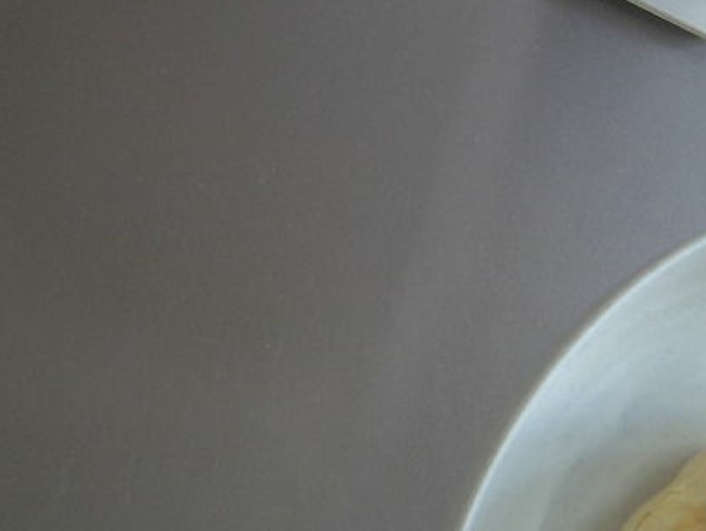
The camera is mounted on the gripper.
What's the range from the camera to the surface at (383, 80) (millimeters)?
369mm.
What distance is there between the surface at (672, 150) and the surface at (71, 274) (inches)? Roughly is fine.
12in.
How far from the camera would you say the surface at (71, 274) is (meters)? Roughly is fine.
0.32m.
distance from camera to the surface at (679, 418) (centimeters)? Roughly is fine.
19cm.
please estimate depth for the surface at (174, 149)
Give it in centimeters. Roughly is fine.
34cm.
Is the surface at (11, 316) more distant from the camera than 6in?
Yes.
